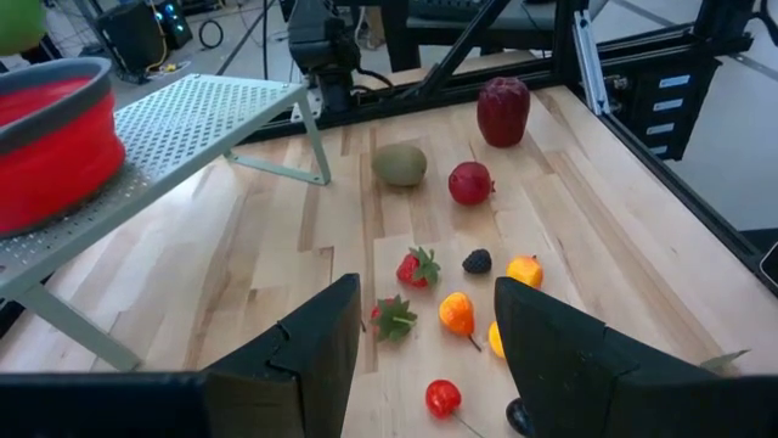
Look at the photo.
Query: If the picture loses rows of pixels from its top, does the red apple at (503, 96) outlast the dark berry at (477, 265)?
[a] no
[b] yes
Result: [a]
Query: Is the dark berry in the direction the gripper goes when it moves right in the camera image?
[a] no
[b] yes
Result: [b]
